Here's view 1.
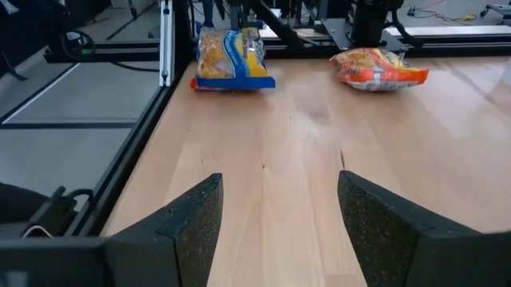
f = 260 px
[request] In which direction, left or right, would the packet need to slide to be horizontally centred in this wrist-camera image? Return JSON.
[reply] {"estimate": "left"}
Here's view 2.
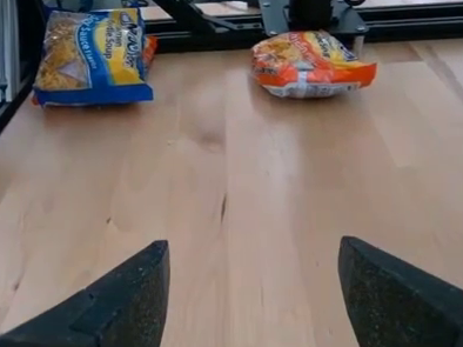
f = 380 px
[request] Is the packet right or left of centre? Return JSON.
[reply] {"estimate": "right"}
